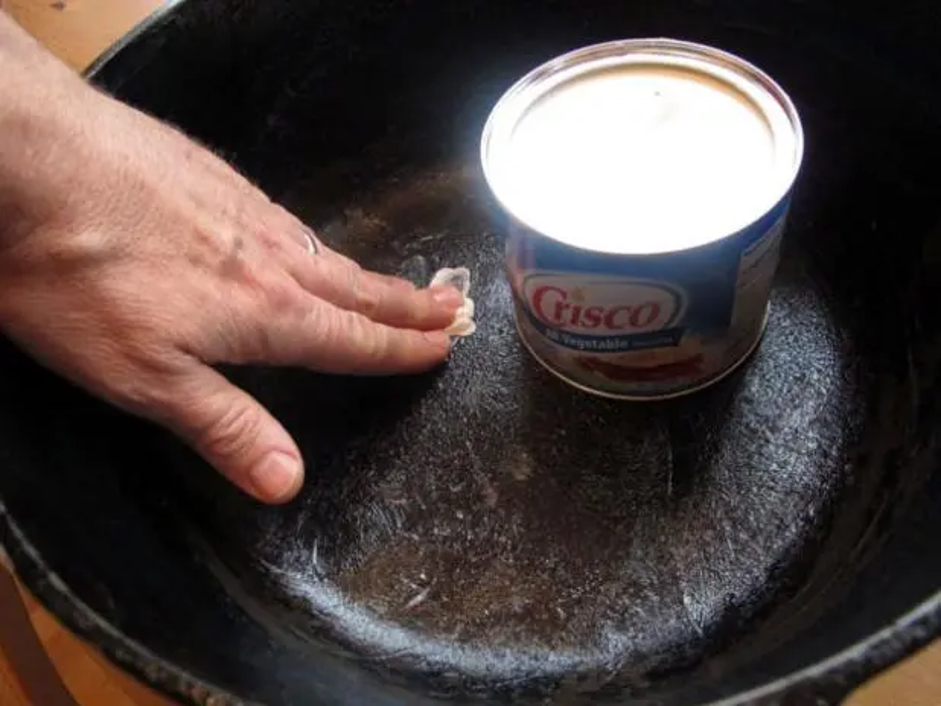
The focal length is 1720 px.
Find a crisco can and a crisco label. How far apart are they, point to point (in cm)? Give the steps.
Crisco can: pixel (643, 210), depth ≈ 56.6 cm
Crisco label: pixel (644, 309), depth ≈ 56.0 cm
Gap across the image ≈ 3.3 cm
Depth gap = 56.6 − 56.0 = 0.6 cm
Total distance = √(gap across the image² + depth gap²) = √(3.3² + 0.6²) = 3.4 cm
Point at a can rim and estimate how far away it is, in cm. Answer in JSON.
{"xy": [650, 54], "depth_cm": 61.5}
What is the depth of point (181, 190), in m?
0.568
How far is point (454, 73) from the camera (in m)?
0.688
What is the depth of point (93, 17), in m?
0.729
